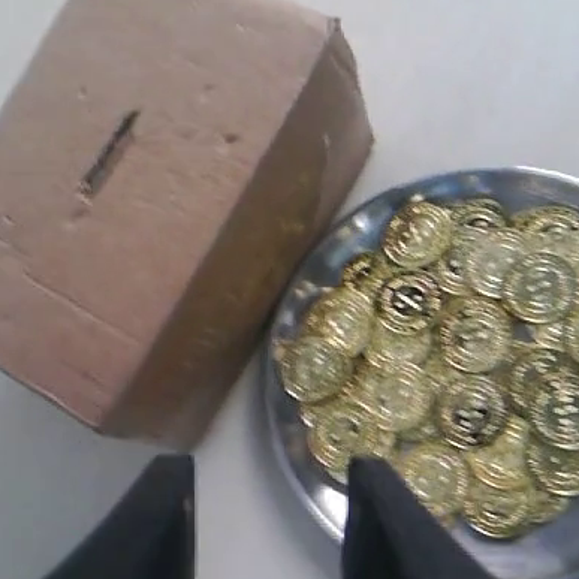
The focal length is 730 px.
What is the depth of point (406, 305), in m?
0.363
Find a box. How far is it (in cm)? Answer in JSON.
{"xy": [138, 199], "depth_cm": 30.9}
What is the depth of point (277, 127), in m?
0.297
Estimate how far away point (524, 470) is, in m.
0.334
